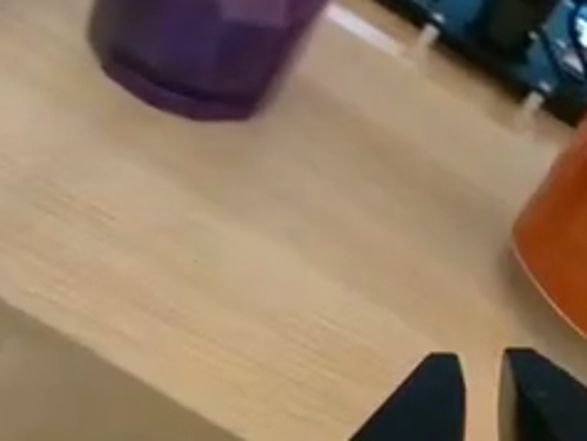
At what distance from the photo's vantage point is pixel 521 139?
325 mm

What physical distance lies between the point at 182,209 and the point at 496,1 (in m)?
0.534

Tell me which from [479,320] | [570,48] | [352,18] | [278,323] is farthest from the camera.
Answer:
[570,48]

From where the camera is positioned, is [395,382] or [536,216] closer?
[395,382]

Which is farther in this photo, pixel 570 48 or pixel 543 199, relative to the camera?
pixel 570 48

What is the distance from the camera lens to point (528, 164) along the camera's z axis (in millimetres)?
313

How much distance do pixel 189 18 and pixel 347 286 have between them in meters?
0.086

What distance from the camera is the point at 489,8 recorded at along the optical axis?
69.2 cm

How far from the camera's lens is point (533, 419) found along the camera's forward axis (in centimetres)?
7.8

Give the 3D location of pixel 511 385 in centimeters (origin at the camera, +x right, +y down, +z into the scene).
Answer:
(2.5, 1.9, 9.0)

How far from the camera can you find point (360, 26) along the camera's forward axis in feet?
2.161

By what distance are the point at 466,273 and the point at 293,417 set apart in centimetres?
8.7

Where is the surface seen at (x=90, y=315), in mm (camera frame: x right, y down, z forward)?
(-45, 22, 189)

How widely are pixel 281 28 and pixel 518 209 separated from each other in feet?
0.367

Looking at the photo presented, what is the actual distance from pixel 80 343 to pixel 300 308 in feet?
0.191

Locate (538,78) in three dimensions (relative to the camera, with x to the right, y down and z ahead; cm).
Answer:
(21.5, -12.4, 68.4)

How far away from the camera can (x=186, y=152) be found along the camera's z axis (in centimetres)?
24.1

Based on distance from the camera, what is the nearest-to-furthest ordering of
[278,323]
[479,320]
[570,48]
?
[278,323], [479,320], [570,48]

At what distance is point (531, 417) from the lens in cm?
7.9

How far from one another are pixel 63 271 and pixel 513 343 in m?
0.129

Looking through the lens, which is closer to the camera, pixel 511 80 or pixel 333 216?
pixel 333 216

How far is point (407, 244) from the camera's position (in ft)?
0.823

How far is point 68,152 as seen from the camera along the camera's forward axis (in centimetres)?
22.4
